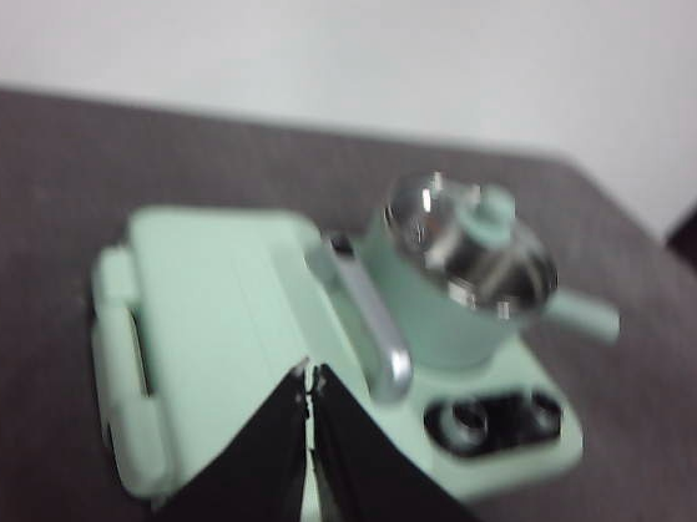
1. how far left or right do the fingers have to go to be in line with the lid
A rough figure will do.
Right by 121 mm.
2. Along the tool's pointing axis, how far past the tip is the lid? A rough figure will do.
Roughly 334 mm.
